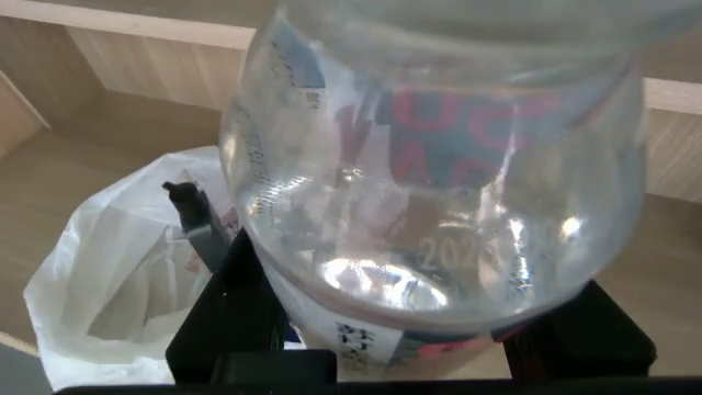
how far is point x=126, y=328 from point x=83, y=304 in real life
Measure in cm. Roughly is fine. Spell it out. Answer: six centimetres
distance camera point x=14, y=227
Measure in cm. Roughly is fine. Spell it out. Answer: fifty-five centimetres
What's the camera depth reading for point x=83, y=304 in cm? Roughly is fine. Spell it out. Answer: forty-four centimetres
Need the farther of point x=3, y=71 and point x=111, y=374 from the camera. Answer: point x=3, y=71
